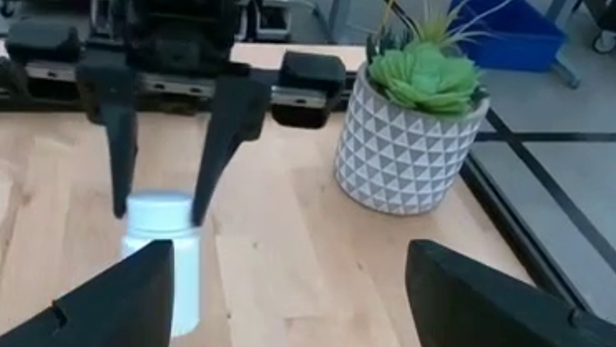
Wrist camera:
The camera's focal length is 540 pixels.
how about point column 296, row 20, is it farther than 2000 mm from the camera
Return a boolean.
true

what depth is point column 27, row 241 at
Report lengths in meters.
0.454

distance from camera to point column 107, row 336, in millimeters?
64

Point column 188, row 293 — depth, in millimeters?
264

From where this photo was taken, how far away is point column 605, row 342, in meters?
0.069

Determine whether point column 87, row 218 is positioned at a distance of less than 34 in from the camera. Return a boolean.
true

